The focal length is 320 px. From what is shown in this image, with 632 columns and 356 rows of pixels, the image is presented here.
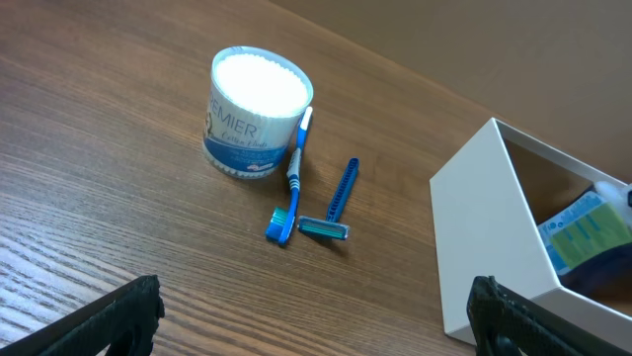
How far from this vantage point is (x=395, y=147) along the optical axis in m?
0.403

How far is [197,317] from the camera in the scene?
19.9 centimetres

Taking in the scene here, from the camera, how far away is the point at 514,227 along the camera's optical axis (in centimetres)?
23.8

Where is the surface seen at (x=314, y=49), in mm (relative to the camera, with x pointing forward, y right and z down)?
(487, -4, -196)

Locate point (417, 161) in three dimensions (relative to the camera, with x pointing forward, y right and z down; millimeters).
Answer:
(400, 124, -21)

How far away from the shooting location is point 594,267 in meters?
0.291

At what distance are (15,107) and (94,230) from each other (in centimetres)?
12.8

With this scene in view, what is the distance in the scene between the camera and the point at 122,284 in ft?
0.642

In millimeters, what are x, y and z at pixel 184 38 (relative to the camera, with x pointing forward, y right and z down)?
(382, -160, -169)

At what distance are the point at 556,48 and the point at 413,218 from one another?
0.434 m

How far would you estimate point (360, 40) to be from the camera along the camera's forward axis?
56.2 cm

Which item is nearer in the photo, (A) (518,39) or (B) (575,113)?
(A) (518,39)

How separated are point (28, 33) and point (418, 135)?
0.439 meters

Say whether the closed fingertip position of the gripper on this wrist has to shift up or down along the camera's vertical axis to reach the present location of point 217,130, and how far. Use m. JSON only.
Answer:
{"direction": "up", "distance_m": 0.072}

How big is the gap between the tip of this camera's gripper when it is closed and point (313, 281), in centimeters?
15.6

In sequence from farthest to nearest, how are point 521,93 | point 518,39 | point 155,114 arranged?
point 521,93, point 518,39, point 155,114

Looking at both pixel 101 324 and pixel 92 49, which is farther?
pixel 92 49

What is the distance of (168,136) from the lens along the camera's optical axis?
28.0 centimetres

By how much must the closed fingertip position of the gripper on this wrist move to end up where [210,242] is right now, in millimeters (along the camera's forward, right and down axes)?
(139, -77, 13)

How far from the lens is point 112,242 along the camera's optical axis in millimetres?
208

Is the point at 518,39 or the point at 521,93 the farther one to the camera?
the point at 521,93

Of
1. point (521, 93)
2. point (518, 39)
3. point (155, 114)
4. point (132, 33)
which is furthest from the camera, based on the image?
point (521, 93)

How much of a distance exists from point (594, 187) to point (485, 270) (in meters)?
0.187

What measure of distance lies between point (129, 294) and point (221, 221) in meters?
0.170

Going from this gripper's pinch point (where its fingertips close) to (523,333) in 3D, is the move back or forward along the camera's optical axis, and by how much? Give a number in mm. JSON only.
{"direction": "back", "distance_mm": 24}

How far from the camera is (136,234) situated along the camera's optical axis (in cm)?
21.7

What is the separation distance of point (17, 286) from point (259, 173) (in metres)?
0.170
